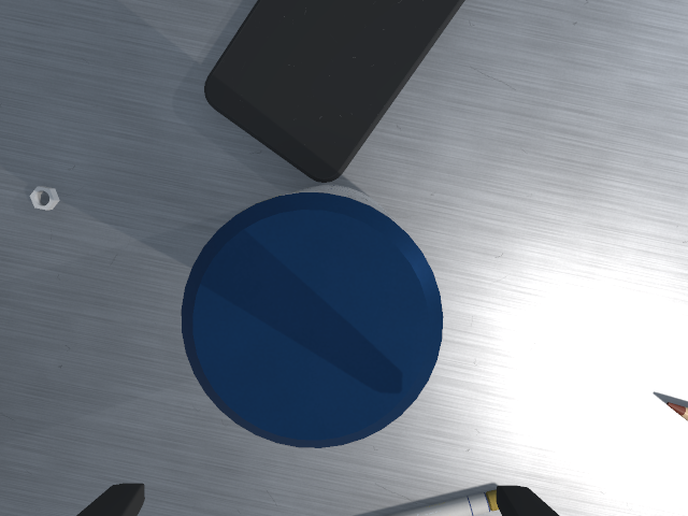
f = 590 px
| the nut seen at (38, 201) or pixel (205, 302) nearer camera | pixel (205, 302) |
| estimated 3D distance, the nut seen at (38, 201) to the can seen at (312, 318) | 0.18 m |
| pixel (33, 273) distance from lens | 0.27 m |
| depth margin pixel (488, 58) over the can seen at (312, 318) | 0.11 m |
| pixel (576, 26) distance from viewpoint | 0.25 m |
